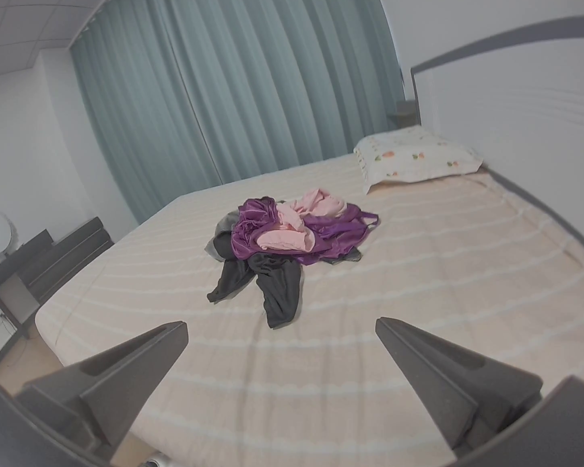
Which is at a greater distance from the camera, the surface at (212, 94) or the surface at (137, 169)? Return JSON.
Answer: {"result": "surface at (137, 169)"}
What's the length of the vector from the surface at (212, 94) to the surface at (137, 169)? Report lengths in cm. Return JSON.
Answer: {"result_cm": 137}
Which one is farther, camera-wise: the surface at (416, 284) or the surface at (151, 315)? Return JSON.
Answer: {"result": "surface at (151, 315)"}
Which lies at a shorter distance from the camera: the surface at (124, 153) or the surface at (435, 247)? Return JSON.
Answer: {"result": "surface at (435, 247)"}
How far from the camera would you say the surface at (277, 158) is? Report lengths in cm. Return JSON.
Answer: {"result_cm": 169}
